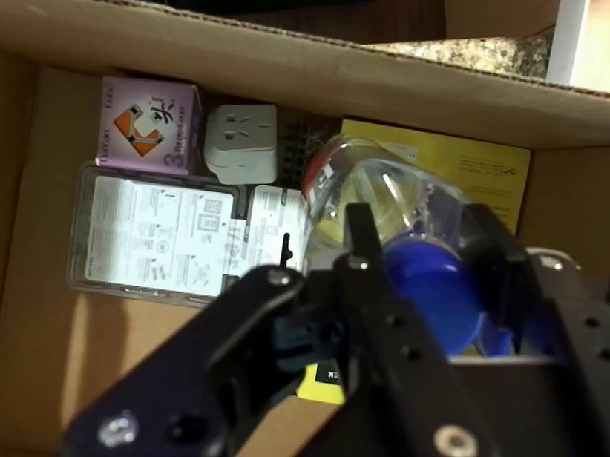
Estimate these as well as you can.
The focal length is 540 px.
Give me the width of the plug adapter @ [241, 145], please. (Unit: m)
0.050 m.

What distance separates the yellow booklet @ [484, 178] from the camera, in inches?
15.5 in.

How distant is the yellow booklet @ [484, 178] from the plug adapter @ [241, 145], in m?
0.176 m.

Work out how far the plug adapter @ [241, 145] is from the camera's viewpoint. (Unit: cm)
37.6 cm.

